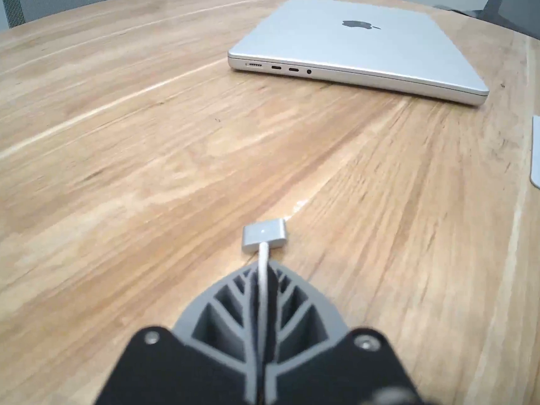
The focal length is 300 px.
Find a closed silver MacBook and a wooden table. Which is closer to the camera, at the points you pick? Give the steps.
Closed silver MacBook: pixel (360, 41), depth ≈ 29.4 cm
Wooden table: pixel (78, 172), depth ≈ 16.5 cm
Comparison: 16.5 < 29.4
Closer to the camera: wooden table
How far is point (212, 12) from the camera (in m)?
0.46
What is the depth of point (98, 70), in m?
0.28
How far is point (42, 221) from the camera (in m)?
0.14
